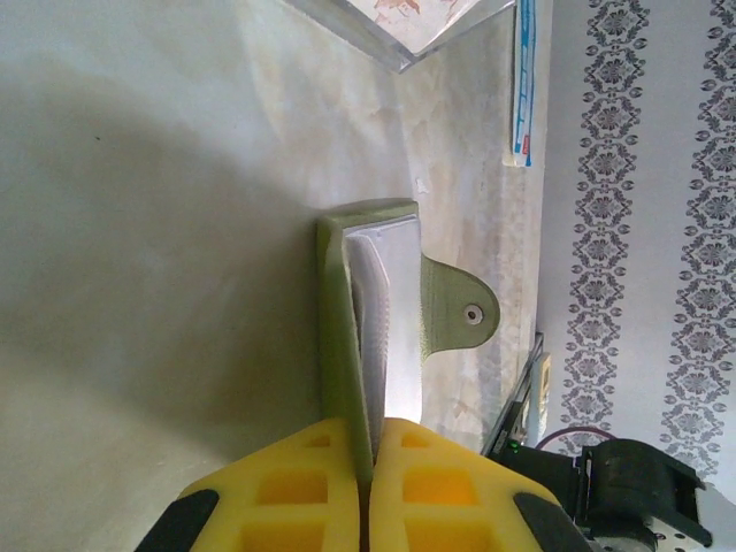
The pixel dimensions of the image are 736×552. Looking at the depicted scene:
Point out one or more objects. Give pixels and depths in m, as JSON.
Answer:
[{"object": "table", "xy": [138, 288], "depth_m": 0.087}]

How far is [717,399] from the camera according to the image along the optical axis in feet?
1.981

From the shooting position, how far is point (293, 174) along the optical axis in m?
0.127

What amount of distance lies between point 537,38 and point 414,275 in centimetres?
40.3

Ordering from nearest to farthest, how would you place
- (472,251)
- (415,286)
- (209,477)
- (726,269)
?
(209,477)
(415,286)
(472,251)
(726,269)

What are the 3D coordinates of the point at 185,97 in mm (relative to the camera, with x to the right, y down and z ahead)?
(-36, -38, 93)

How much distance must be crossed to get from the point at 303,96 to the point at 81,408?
0.312 ft

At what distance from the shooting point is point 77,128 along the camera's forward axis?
7.5 cm

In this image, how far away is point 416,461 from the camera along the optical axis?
0.073 m

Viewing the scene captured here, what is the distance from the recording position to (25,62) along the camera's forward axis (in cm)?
6.8

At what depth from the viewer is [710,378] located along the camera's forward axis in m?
0.603

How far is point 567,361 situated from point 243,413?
674mm

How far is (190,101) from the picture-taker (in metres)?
0.094

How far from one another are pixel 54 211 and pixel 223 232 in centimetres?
3.7

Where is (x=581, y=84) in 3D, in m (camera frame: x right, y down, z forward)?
(0.302, -0.267, 0.613)

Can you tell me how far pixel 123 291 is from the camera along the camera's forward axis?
84 mm

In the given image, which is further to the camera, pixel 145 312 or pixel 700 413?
pixel 700 413

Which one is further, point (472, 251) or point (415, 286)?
point (472, 251)
